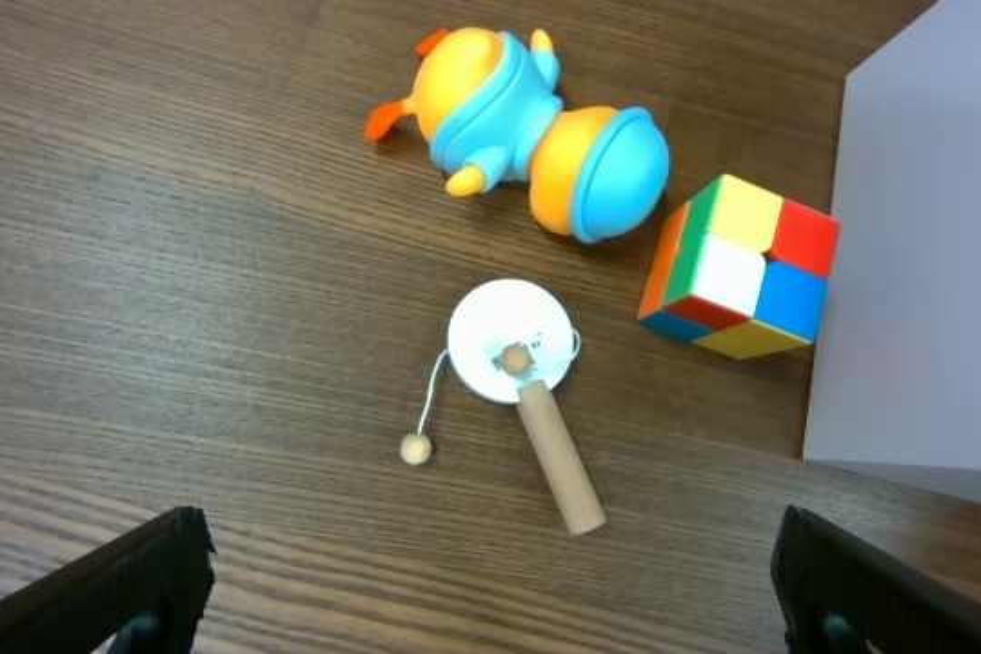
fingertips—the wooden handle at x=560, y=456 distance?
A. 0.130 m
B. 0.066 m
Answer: A. 0.130 m
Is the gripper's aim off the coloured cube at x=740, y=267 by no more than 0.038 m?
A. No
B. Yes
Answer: A. No
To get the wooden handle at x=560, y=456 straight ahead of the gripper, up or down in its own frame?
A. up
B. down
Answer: B. down
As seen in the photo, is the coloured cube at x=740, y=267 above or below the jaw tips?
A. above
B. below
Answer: A. above
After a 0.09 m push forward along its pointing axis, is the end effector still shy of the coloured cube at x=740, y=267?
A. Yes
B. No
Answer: A. Yes
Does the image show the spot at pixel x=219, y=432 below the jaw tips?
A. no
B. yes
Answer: A. no
